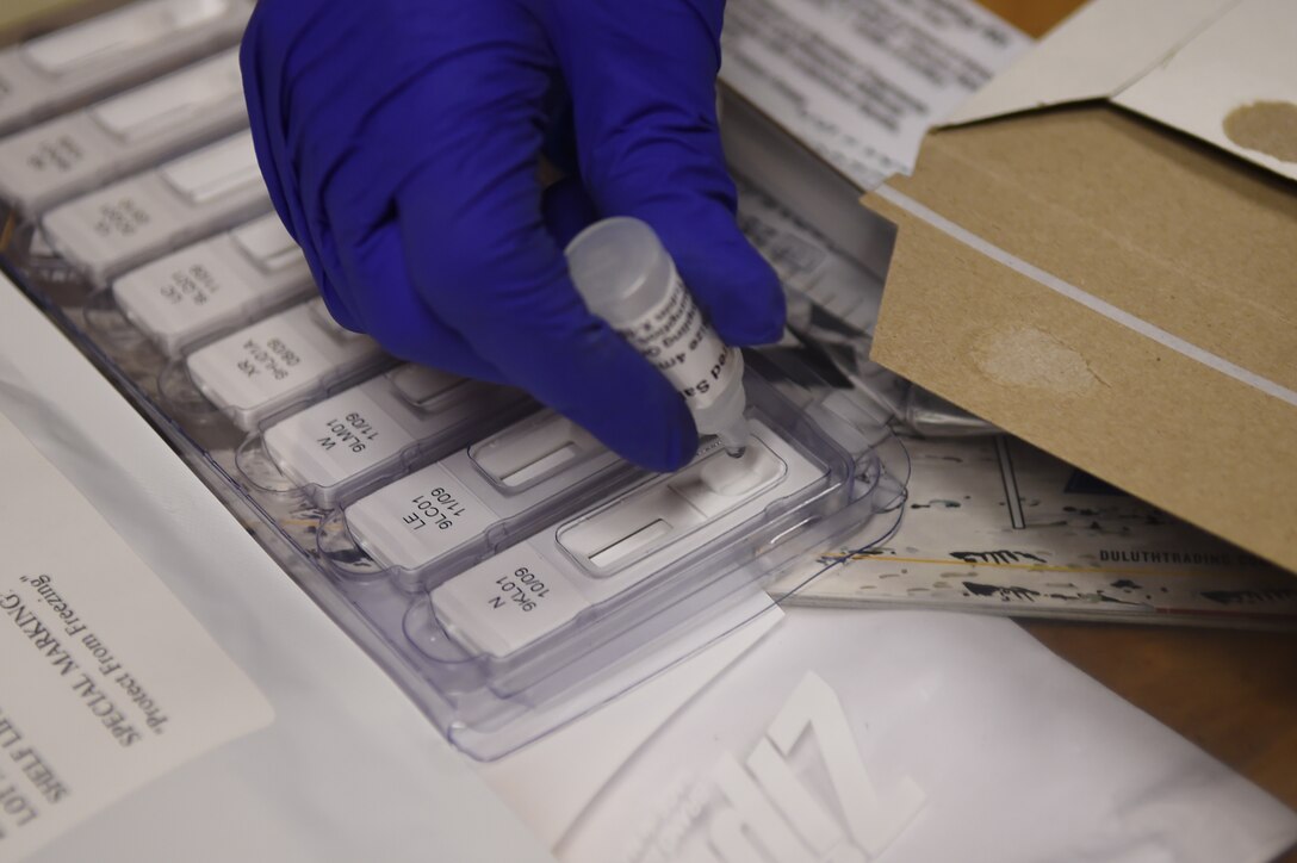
If you stretched a string from the rapid test cassette at (618, 546) straight to the clear dropper tube at (661, 321), how long would it be? Answer in cm.
Answer: 4.7 cm
Depth to the clear dropper tube, please. Answer in cm.
Answer: 28.0 cm
What's the length of the vector from the surface at (652, 612) to the surface at (304, 395)? Answer in cm.
Answer: 7.7 cm
how far apart the surface at (208, 504) and the surface at (838, 578)
Answer in cm.
Answer: 10.4 cm
is the rapid test cassette at (618, 546) closer than 60 cm to the camera
Answer: yes
What's the z-distance of the surface at (208, 504) from the camera? Answer in cm.
Answer: 31.9 cm
So how far away from us is the surface at (304, 395) in this picture? Answer in cm.
Answer: 33.9 cm
the depth at the surface at (838, 578)? Answer in cm.
Answer: 31.9 cm
